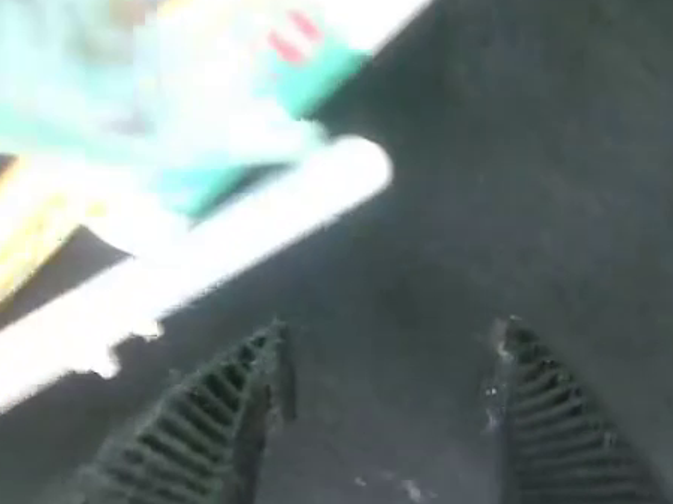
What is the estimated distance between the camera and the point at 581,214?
0.147m

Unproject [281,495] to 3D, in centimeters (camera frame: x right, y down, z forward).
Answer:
(-1.3, 6.0, 16.8)

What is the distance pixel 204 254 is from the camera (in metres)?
0.140

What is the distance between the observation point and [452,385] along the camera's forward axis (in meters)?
0.158

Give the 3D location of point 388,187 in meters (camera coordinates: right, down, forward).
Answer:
(0.011, -0.014, 0.147)

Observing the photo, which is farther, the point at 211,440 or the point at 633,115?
the point at 633,115

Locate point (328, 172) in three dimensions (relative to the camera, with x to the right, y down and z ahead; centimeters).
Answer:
(-0.2, -1.6, 13.8)

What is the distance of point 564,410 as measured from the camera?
0.105 metres

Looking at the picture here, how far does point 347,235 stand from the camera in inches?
5.94

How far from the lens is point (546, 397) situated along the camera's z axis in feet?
0.356

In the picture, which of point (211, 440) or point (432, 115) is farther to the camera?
point (432, 115)

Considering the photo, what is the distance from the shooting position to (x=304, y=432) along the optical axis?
163 millimetres

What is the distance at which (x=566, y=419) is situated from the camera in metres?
0.103

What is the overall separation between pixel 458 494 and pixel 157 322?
83 millimetres

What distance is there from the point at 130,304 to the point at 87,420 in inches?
1.61

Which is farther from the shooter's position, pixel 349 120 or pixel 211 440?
pixel 349 120

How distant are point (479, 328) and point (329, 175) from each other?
0.050 metres

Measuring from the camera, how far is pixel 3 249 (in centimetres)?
14.4

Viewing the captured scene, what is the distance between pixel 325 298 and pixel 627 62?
0.081 m

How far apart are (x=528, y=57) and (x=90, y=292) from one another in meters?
0.105

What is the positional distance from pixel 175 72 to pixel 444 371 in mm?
88
